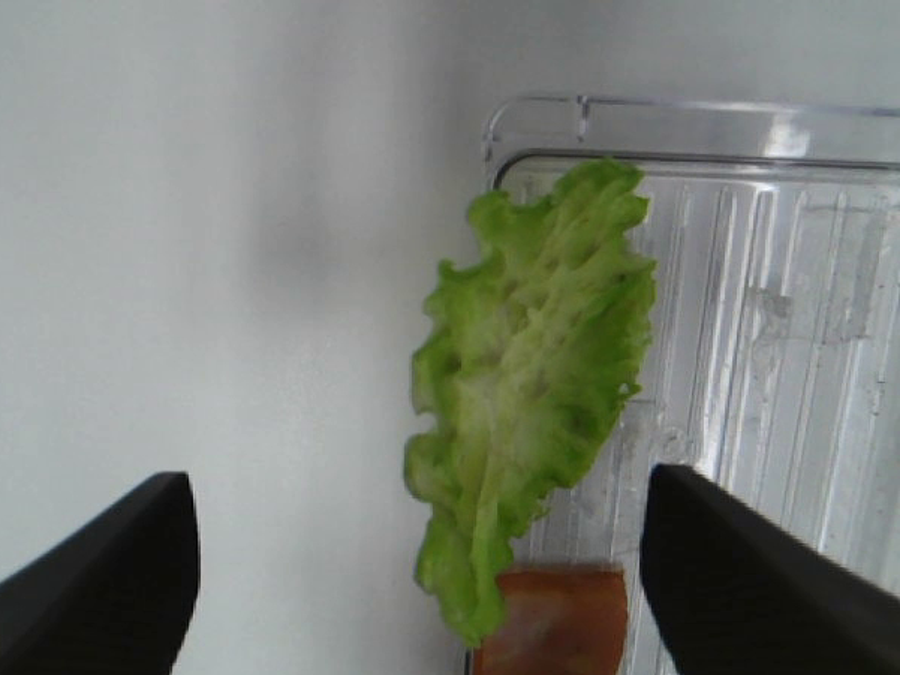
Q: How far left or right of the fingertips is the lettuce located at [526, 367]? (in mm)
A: Right by 28 millimeters.
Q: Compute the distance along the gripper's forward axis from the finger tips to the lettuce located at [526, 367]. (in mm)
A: ~66 millimeters.
